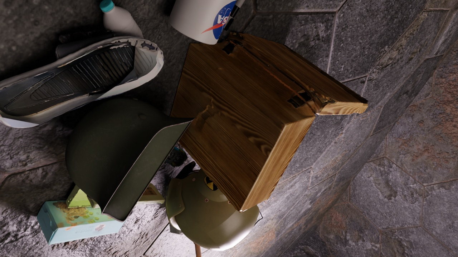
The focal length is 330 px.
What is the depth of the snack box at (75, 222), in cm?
72.9
